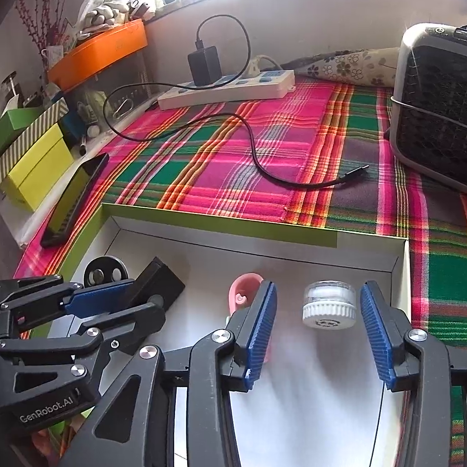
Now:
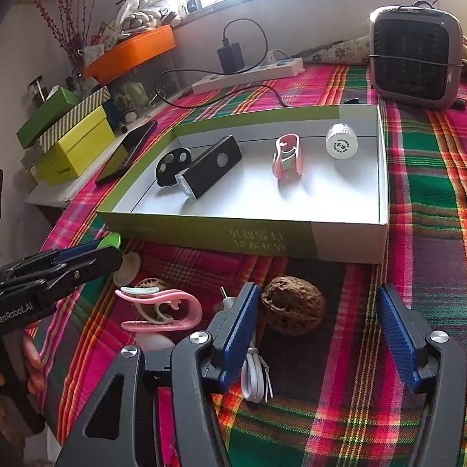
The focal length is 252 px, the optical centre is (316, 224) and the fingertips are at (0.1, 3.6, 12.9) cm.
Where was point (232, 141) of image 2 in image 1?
[166, 273]
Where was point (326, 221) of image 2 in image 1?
out of view
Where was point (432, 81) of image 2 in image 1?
out of view
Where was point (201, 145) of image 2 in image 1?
[144, 233]
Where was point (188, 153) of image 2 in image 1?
[122, 268]
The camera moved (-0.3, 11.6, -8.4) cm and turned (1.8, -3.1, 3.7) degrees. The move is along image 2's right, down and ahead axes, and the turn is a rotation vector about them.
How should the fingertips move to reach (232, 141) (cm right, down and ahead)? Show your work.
Same point in image 1: (166, 273)
Lens distortion: too large to triangulate
Estimated depth ~ 21.9 cm
Right of the camera ~ -7.9 cm
Down from the camera ~ -7.9 cm
From the fingertips = (right, down, depth) - fingertips = (-7.9, -7.9, 21.9) - (0.1, 3.6, 12.9) = (-8.0, -11.5, 9.0) cm
Between the fingers? no
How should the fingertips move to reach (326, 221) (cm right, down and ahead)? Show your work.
Same point in image 1: out of view, so can't triangulate
Estimated depth ~ 12.0 cm
Right of the camera = (x - centre x) * depth / focal length = (326 - 316) * 12.0 / 252 = 0.5 cm
Down from the camera = (y - centre y) * depth / focal length = (221 - 224) * 12.0 / 252 = -0.1 cm
From the fingertips = (right, down, depth) - fingertips = (0.5, -0.1, 12.0) - (0.1, 3.6, 12.9) = (0.4, -3.7, -0.9) cm
Between the fingers? no
